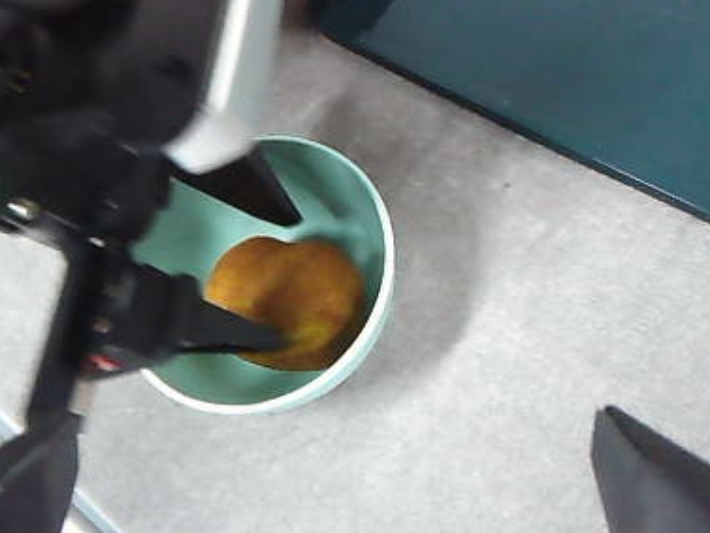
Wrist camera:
What's the depth of the spot at column 319, row 206 in this frame (centimetres)?

37.9

Estimate how far from the lens the dark teal flat tray @ column 622, row 10 is. Report lengths in centimetres.

39.9

Estimate how far from the lens the fruit @ column 283, row 298 is. Report lengths in centimetres.

34.4

The bowl @ column 358, row 226 is how far from the camera (centimetres)?

37.0

Check if the spot at column 104, row 323 is closer to camera than the spot at column 688, row 232. Return a boolean.

true

